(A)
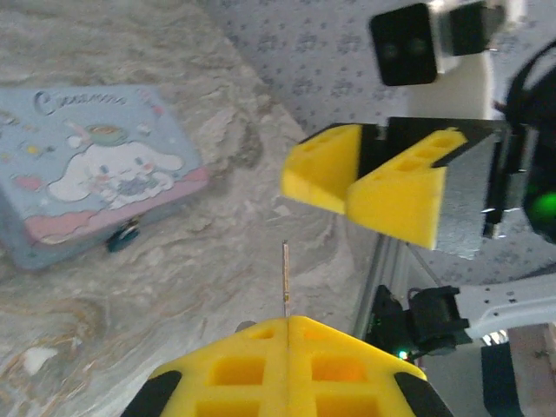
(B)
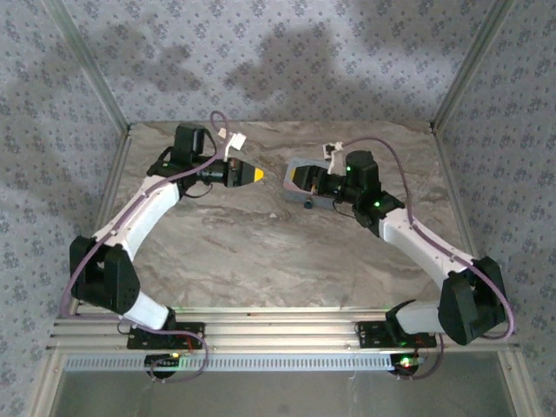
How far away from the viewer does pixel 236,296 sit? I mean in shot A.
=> 414 mm.
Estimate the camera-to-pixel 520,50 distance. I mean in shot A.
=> 552 mm.
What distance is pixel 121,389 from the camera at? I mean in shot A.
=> 289 mm.
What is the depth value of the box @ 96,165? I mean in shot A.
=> 283 mm.
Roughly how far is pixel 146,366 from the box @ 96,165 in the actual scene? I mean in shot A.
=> 186 mm.
